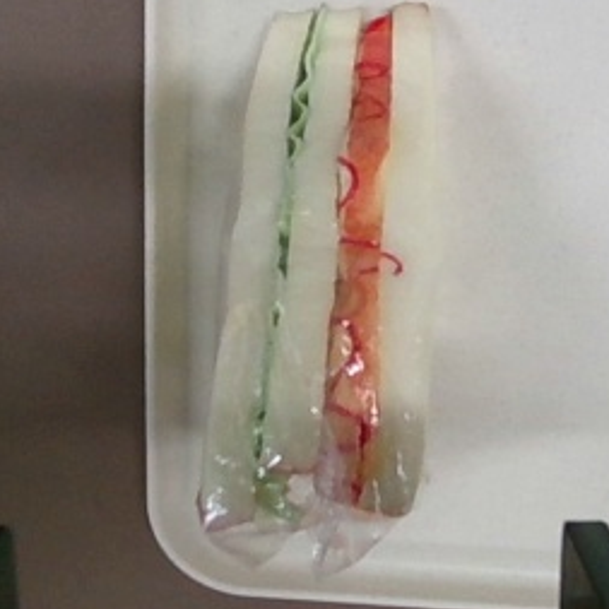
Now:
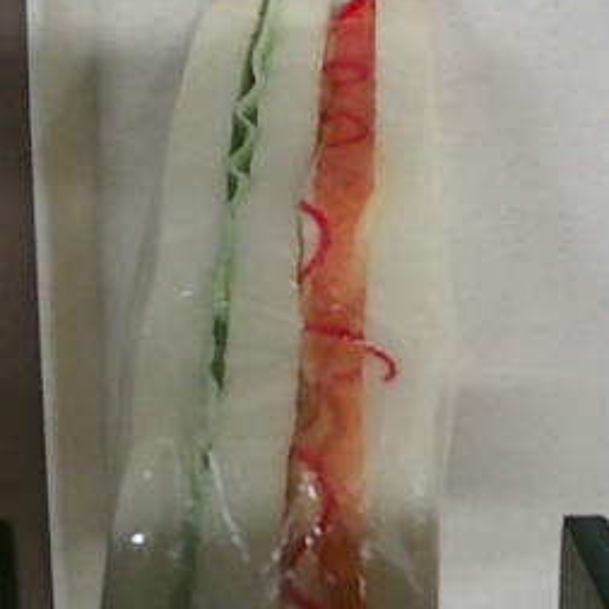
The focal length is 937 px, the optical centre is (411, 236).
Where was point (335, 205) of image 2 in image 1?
[362, 159]
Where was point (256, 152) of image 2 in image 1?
[307, 124]
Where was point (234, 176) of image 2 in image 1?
[292, 140]
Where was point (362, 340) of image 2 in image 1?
[379, 248]
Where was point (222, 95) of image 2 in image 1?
[283, 84]
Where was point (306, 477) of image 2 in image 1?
[341, 335]
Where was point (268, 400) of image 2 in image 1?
[316, 284]
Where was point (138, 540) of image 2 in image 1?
[232, 367]
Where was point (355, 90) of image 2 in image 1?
[377, 82]
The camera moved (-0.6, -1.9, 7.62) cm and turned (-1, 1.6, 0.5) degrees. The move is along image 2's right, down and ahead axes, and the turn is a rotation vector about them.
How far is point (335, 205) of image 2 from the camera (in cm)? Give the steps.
Match in image 1: (362, 159)
Lens distortion: small
Without the rotation = (362, 159) rotated by (1, -1.6, -0.5) degrees = (335, 143)
Shift in y = 143 - 205 = -62 px
Pixels from centre = 143 - 236 = -93 px
Depth = (focal length * move down - pixels from centre * move ahead) / shift = (937 * (-1.9) - (-93) * 7.62) / (-62) = (-1780.3 - (-708.66)) / (-62) = -1071.64 / (-62) = 17.3 cm
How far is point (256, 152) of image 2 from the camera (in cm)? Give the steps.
Match in image 1: (307, 124)
Lens distortion: small
Without the rotation = (307, 124) rotated by (1, -1.6, -0.5) degrees = (279, 108)
Shift in y = 108 - 152 = -44 px
Pixels from centre = 108 - 236 = -128 px
Depth = (focal length * move down - pixels from centre * move ahead) / shift = (937 * (-1.9) - (-128) * 7.62) / (-44) = (-1780.3 - (-975.36)) / (-44) = -804.94 / (-44) = 18.3 cm
